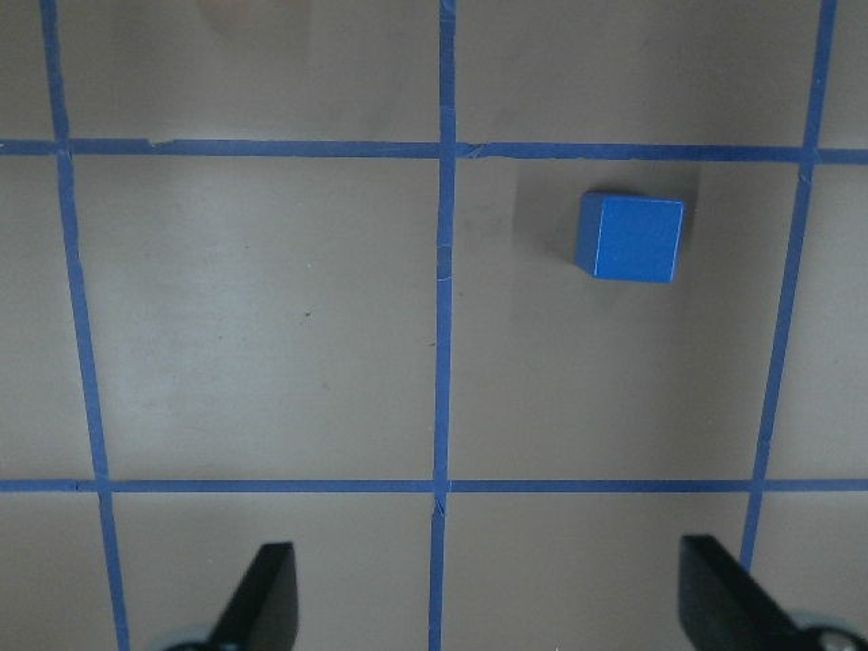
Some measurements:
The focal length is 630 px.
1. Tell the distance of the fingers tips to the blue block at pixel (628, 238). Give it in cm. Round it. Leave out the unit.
26
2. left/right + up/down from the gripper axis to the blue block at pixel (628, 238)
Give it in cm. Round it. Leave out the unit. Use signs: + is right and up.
(10, 9)
